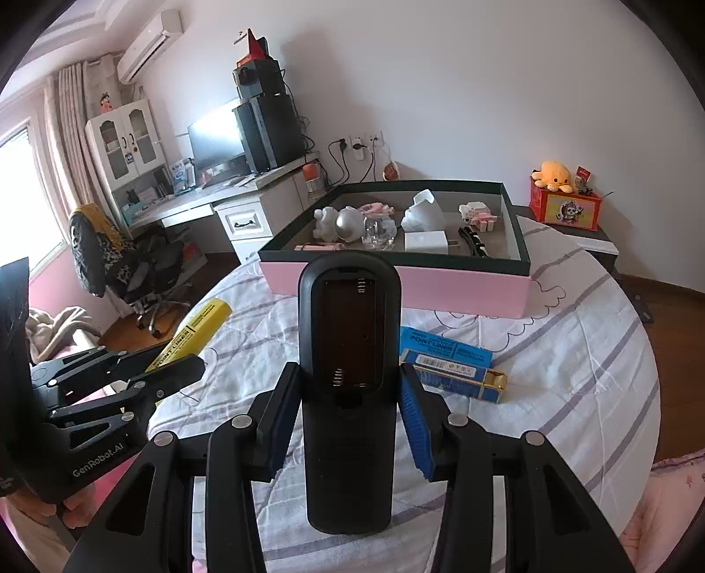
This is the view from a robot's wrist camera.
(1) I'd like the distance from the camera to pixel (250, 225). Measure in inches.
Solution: 43.7 in
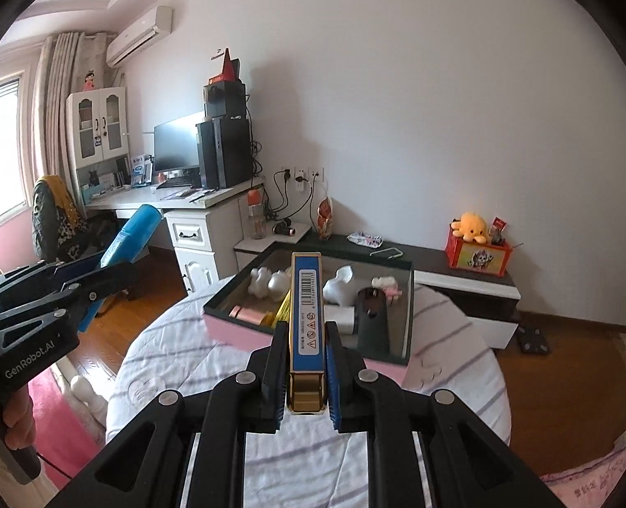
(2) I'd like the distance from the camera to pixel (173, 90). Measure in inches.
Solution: 54.7 in
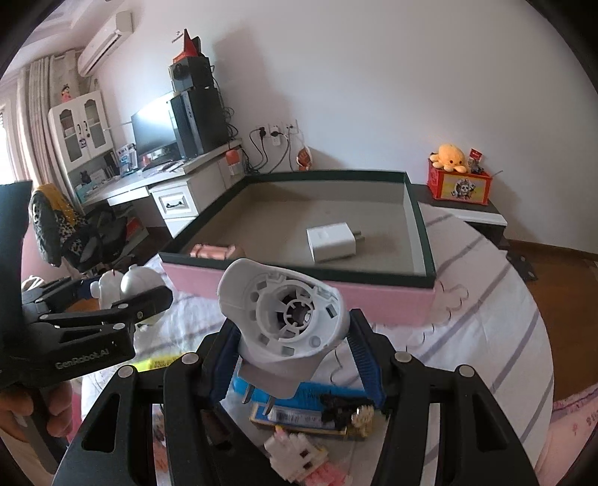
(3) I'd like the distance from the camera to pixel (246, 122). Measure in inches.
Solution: 47.2 in
